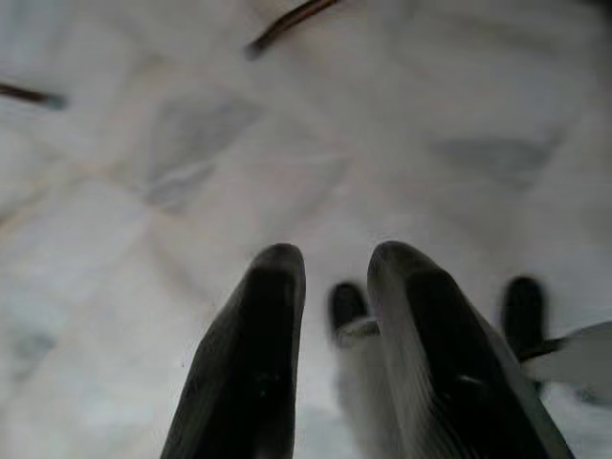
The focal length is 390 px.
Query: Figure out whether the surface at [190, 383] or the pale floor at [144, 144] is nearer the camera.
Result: The surface at [190, 383].
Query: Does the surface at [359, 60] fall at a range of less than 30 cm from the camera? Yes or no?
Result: No.
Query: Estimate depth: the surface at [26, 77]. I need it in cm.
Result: 77.8 cm.
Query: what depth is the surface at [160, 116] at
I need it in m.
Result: 0.747 m.
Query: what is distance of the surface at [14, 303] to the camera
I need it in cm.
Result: 72.3 cm.
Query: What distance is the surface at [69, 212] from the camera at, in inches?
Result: 29.0 in.
